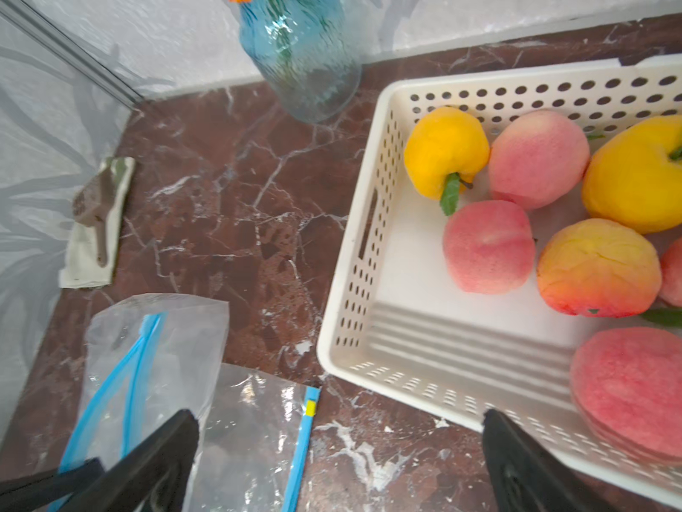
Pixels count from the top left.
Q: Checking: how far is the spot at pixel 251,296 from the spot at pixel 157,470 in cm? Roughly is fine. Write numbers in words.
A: thirty-one centimetres
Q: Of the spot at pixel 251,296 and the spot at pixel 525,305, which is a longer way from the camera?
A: the spot at pixel 251,296
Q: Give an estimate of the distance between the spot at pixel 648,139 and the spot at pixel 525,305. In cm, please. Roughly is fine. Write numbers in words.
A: fourteen centimetres
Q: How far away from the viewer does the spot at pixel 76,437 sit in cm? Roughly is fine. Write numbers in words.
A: eighteen centimetres
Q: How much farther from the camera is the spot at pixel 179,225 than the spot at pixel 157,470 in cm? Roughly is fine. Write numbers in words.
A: thirty-nine centimetres
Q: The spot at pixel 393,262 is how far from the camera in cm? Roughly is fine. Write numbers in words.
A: thirty-two centimetres
